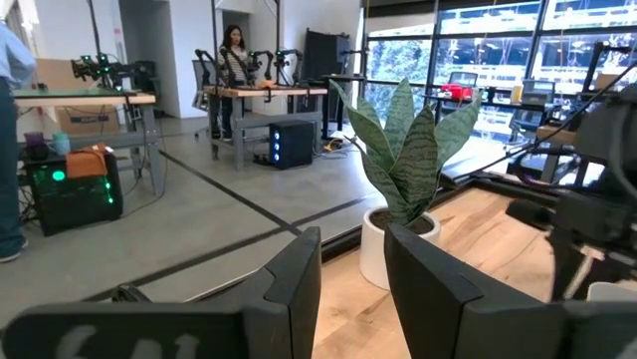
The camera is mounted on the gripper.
Can you estimate how far the spot at column 431, row 140 is from the spot at column 229, row 71 in m? A rough figure will do.
3.4

Let me know the depth of the spot at column 191, row 213. In m, please. A rough figure will do.
2.5

between the spot at column 411, row 290 and the spot at column 321, row 165 which is further from camera
spot at column 321, row 165

what is distance of the spot at column 184, row 266 to the camera
In m, please. A rough figure will do.
1.9

Depth ordering question: the spot at column 431, row 140 in front of the spot at column 340, row 187 relative to the camera?
Yep.

Find the distance between the spot at column 229, row 71 and the camera. In m, please. A rough figure will do.
3.3

What distance is there between the spot at column 321, row 165 and the spot at column 184, row 266 in m? A rough figure will do.
2.3

